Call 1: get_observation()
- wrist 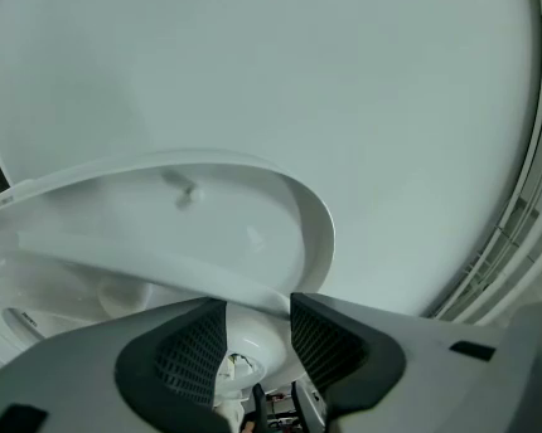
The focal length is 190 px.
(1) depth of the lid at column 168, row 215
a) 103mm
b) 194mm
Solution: b)
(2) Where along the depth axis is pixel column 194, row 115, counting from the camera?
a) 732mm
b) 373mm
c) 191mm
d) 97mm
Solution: c)
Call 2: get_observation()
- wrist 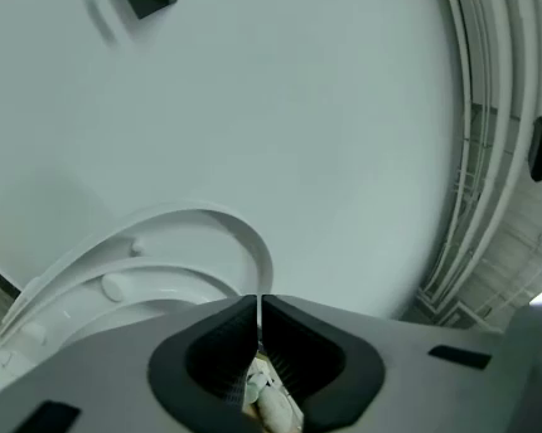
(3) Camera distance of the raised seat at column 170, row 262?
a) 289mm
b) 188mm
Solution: a)
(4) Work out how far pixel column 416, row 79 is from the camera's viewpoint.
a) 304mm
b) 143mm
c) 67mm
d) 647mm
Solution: d)
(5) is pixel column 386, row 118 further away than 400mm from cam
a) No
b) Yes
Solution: b)
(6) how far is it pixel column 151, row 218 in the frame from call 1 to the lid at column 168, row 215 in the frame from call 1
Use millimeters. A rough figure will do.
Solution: 19mm
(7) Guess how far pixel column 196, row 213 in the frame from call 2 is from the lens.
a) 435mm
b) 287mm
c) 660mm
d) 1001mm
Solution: b)
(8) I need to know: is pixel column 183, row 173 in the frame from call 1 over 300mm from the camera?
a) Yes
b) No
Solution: b)
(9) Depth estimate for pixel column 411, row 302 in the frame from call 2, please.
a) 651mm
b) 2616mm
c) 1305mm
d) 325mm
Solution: b)
